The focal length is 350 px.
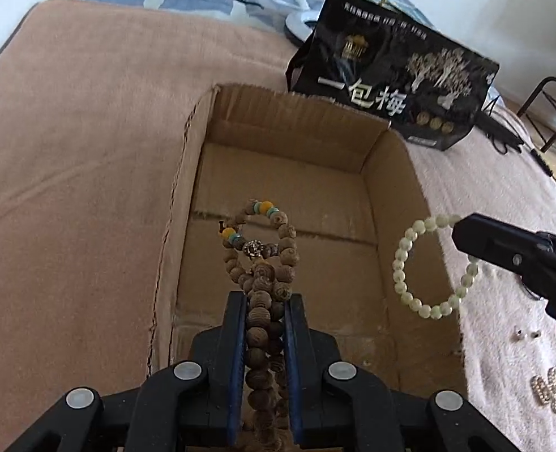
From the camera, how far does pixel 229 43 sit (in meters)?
0.421

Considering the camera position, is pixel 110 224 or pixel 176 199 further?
pixel 110 224

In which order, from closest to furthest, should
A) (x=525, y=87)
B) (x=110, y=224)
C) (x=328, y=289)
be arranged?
(x=110, y=224), (x=328, y=289), (x=525, y=87)

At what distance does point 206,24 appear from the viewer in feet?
1.421

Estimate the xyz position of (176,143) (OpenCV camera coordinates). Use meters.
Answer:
(-0.087, -0.071, 0.287)

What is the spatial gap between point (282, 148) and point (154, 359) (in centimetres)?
21.9

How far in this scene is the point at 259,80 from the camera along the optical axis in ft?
1.266

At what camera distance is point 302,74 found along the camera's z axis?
334mm

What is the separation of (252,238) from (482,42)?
6.799 ft

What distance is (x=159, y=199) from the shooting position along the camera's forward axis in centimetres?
25.0

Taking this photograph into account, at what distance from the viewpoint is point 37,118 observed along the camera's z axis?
0.832 feet

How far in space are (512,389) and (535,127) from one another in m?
2.069

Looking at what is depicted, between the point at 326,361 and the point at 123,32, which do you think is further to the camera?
the point at 123,32

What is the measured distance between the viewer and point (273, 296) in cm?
11.7

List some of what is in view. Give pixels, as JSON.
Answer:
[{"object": "wooden bead necklace", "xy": [261, 254]}, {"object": "pale bead bracelet", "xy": [431, 265]}]

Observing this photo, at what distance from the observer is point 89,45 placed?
1.094 ft

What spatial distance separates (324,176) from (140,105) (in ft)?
0.613

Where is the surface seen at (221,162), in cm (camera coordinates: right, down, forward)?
(-4.7, -5.3, 28.4)
